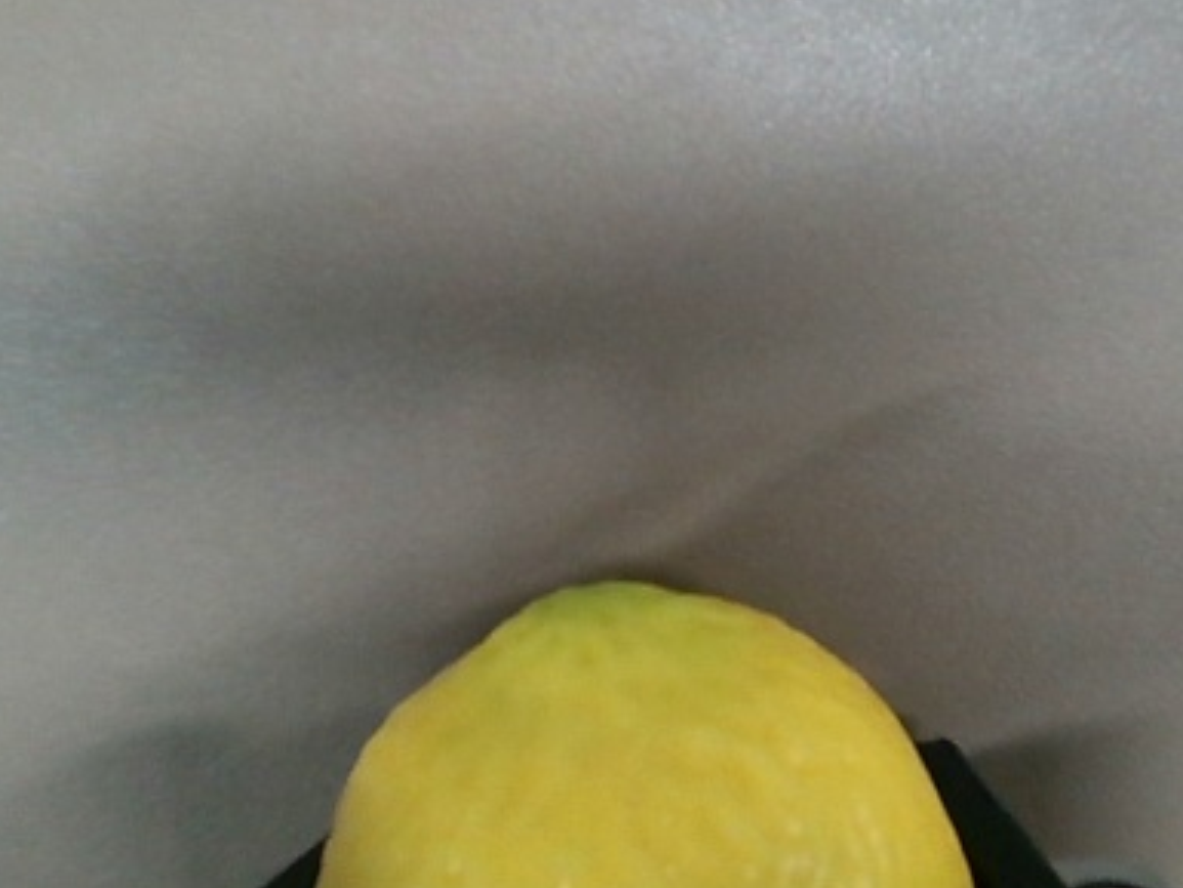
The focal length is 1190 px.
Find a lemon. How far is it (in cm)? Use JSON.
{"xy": [646, 840], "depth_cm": 10.6}
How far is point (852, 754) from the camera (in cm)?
11.8
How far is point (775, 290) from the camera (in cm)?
14.6
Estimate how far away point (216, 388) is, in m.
0.146
